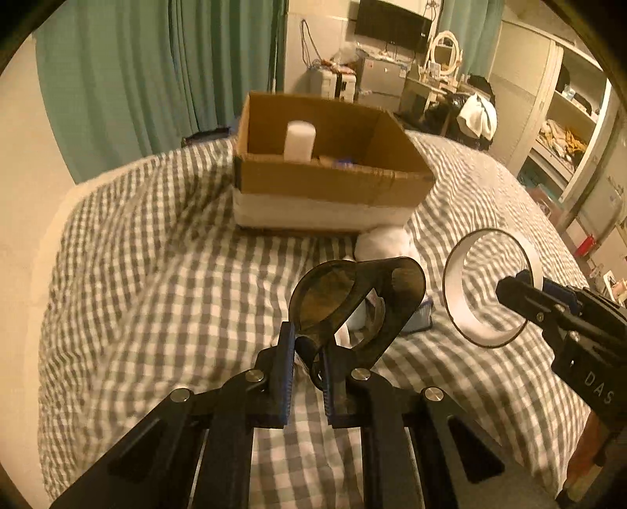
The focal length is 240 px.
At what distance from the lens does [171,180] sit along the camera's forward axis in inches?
13.30

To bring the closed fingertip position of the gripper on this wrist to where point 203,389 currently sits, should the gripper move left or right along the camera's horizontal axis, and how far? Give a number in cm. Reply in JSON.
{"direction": "left", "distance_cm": 8.2}

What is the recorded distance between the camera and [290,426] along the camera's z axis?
15.1cm

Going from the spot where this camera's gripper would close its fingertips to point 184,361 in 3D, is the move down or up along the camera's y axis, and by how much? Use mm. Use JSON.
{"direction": "down", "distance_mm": 45}

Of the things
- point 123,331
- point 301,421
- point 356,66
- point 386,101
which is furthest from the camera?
point 386,101

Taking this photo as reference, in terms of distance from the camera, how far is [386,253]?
25.9 cm

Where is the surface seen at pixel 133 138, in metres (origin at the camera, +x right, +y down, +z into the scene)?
(-0.874, -0.665, 0.870)

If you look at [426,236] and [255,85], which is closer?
[426,236]

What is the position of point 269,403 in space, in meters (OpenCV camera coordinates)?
(-0.011, 0.045, 0.070)

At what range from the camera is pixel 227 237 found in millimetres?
259

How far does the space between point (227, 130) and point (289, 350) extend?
227.7cm

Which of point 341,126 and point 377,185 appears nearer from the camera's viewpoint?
point 377,185

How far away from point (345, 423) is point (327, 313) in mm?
60

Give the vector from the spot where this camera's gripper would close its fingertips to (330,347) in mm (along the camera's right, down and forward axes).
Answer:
(12, -1, -31)

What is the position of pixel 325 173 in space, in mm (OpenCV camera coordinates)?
(20, -85, 205)

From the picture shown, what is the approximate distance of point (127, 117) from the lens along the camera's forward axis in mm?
777

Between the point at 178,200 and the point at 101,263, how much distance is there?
15.2cm

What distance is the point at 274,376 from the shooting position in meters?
0.082

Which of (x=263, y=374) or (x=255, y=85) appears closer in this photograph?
(x=263, y=374)

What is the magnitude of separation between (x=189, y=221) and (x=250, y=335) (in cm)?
18.4

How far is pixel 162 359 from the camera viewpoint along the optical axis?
17.0cm

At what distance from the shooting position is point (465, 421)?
49mm

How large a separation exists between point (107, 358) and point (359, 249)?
0.303m

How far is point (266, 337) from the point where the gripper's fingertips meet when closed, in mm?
114

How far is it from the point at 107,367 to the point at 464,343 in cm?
33.9

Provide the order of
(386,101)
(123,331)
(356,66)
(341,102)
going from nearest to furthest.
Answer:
1. (123,331)
2. (341,102)
3. (356,66)
4. (386,101)

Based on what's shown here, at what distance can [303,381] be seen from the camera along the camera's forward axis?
190mm
